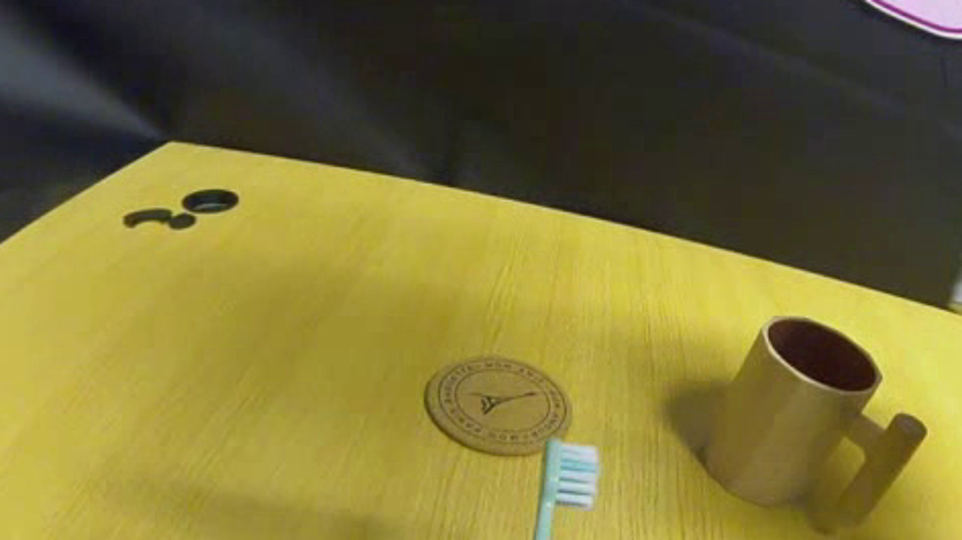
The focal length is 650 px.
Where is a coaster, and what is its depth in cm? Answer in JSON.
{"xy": [498, 406], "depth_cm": 41.3}
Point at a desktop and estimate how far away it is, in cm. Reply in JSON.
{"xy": [60, 516], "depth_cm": 25.8}
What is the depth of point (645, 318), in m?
0.548
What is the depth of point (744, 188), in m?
0.628
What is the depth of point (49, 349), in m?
0.347
